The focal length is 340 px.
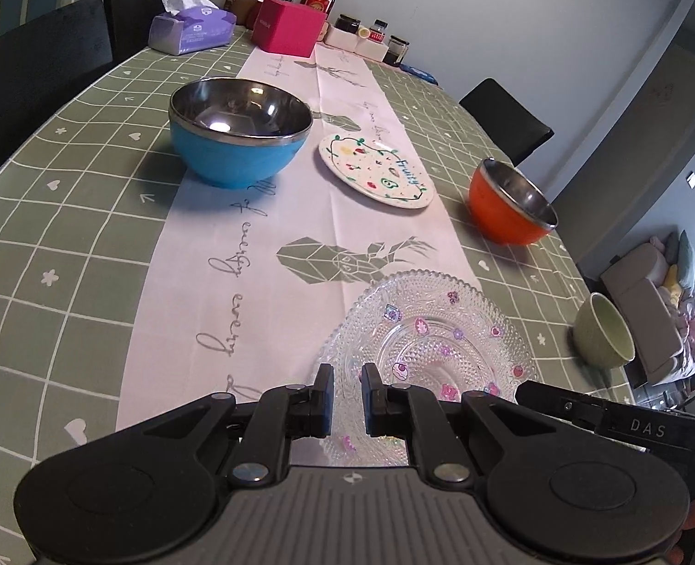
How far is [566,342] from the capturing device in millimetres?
341

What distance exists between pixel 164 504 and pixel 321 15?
825 mm

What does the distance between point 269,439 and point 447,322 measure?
0.528 ft

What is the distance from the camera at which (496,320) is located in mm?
216

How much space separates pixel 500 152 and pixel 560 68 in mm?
787

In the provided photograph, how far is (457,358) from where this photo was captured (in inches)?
7.92

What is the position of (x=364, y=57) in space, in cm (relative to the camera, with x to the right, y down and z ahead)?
(4.9, -68.2, 87.7)

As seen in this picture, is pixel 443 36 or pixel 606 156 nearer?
pixel 443 36

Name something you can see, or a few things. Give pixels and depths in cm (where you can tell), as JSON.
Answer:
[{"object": "clothed dining table", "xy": [97, 242], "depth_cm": 19.9}, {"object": "desk", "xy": [75, 259], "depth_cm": 18.3}, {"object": "sofa", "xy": [645, 295], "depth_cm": 176.8}, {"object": "painted plate", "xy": [372, 173], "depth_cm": 38.6}, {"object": "glass plate", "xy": [434, 346]}]

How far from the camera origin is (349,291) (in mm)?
262

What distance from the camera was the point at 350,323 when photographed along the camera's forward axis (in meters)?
0.187

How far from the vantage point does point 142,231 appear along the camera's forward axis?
221 mm

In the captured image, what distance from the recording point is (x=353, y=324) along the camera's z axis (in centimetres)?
18.8

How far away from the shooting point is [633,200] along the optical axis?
1736mm

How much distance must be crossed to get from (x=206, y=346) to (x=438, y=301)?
0.147m

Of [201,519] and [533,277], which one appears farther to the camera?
[533,277]

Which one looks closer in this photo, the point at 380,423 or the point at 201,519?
the point at 201,519

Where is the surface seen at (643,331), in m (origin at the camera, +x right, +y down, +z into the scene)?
(2.097, 0.333, 1.728)
